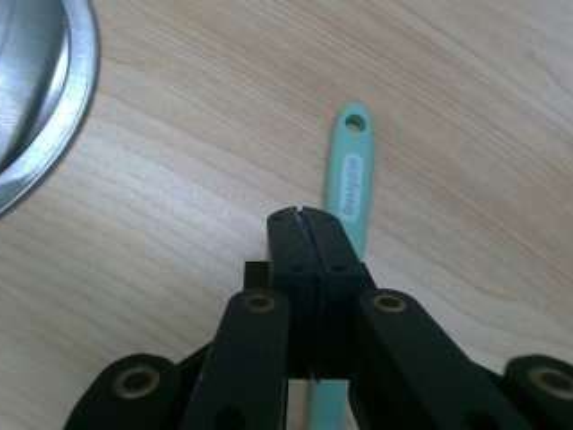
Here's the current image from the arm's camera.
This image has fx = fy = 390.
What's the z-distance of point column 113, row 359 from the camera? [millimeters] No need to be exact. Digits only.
118

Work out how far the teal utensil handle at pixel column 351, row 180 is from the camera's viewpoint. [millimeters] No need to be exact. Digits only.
134

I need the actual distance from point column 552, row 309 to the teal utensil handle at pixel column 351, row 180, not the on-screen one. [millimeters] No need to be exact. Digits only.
82

